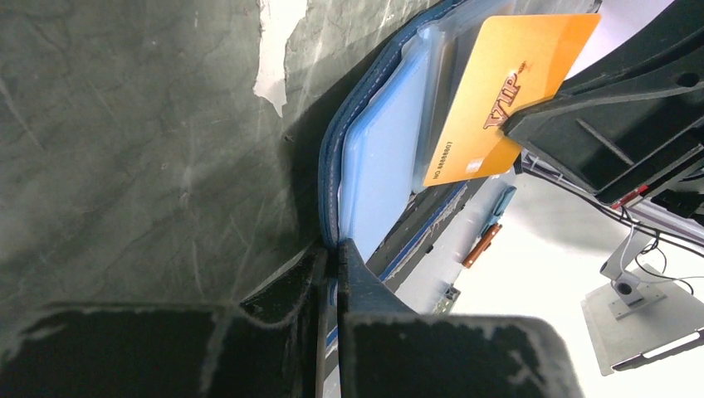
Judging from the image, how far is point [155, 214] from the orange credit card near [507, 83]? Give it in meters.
0.141 m
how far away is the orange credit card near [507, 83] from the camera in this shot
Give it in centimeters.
15.0 cm
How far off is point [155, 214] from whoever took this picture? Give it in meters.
0.084 m
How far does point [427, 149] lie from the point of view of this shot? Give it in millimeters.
171 mm
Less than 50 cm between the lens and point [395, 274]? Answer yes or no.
yes
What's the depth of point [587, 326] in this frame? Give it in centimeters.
79.3 cm
